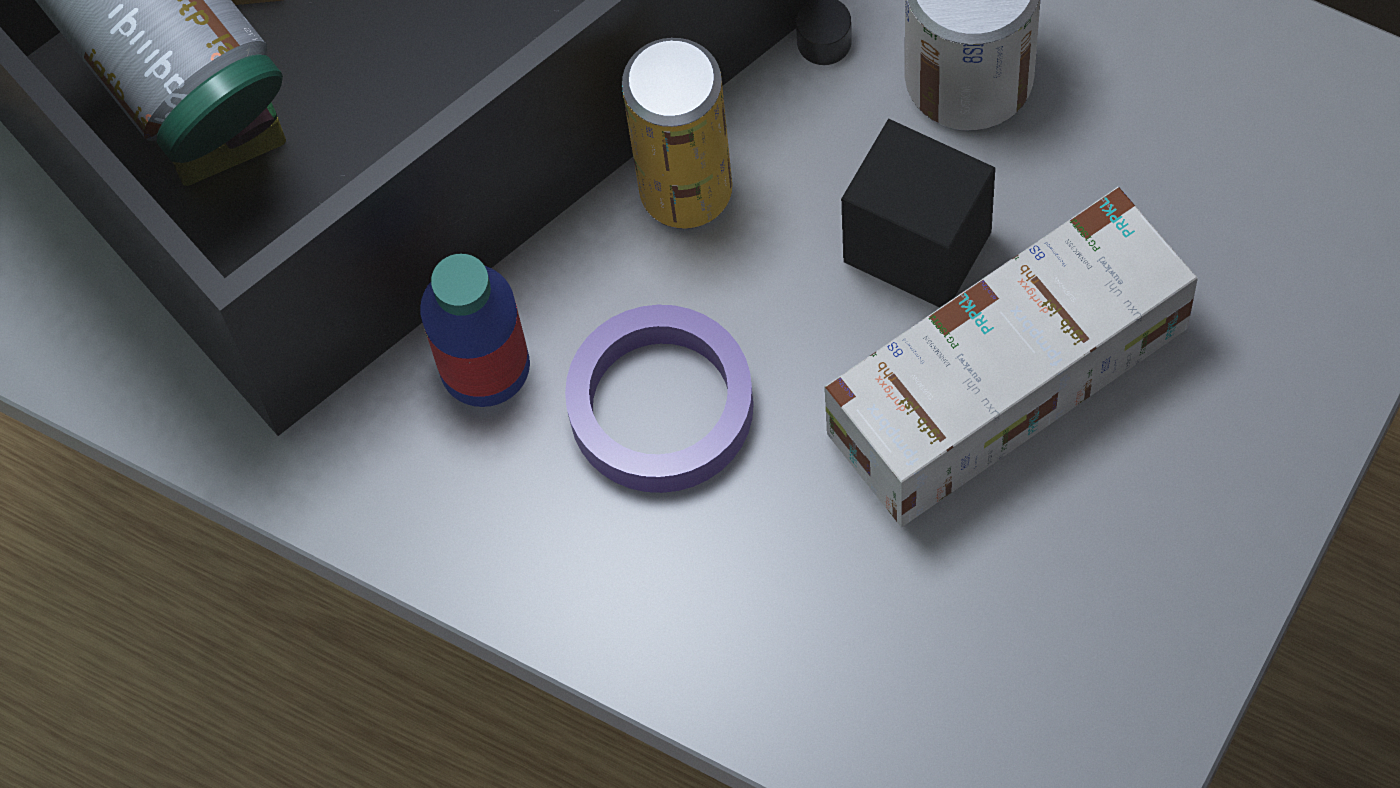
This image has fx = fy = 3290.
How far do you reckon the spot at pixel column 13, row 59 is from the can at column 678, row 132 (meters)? 0.35 metres
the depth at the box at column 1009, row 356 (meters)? 1.75 metres
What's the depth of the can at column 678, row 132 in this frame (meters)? 1.75 metres
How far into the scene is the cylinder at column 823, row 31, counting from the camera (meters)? 1.88 metres
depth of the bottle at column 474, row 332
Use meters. 1.75 metres
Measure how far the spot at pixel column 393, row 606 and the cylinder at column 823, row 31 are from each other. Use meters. 0.41 metres
